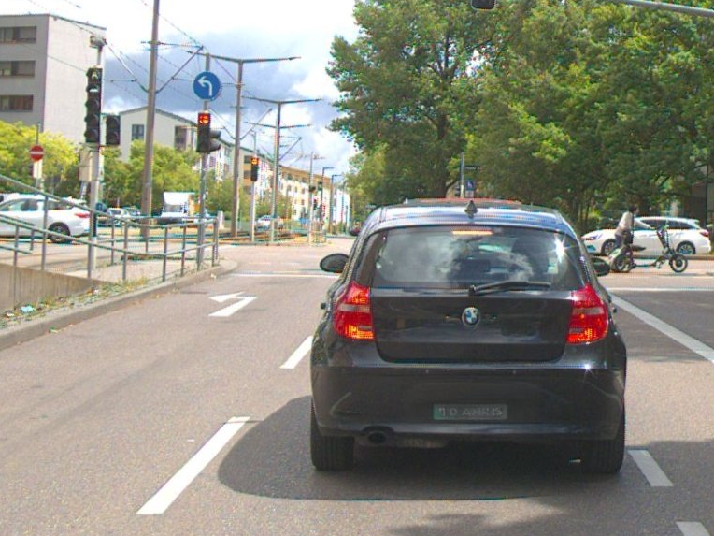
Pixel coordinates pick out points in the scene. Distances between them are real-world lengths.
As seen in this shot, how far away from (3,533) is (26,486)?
3.58 ft

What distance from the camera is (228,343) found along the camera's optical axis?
1540cm

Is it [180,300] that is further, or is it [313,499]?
[180,300]

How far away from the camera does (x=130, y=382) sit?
1215cm

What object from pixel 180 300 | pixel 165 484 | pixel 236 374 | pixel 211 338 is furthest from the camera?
pixel 180 300

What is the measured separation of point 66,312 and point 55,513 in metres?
10.3

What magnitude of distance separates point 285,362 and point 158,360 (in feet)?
3.68

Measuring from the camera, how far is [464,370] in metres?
7.39

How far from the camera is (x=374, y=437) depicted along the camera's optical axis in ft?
25.5

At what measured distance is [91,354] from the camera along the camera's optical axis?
563 inches

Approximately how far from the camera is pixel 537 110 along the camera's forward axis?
7320 cm

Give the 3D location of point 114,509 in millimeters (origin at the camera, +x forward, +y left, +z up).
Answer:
(7350, 1140, -1082)

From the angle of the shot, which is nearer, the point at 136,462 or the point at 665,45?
the point at 136,462

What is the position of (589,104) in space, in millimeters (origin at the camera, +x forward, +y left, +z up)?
(67618, -10522, 7062)

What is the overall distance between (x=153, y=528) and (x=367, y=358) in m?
1.33

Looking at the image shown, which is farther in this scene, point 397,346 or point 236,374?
point 236,374

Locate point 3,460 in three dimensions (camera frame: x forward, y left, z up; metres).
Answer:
(8.69, 1.96, -1.01)

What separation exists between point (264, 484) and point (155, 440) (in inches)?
64.8

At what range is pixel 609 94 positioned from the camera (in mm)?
61290

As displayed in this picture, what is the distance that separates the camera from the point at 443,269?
9.27 metres

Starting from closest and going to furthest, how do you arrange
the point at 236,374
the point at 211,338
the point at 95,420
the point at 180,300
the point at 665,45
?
the point at 95,420 < the point at 236,374 < the point at 211,338 < the point at 180,300 < the point at 665,45

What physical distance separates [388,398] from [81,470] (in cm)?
179

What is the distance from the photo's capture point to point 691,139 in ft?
223
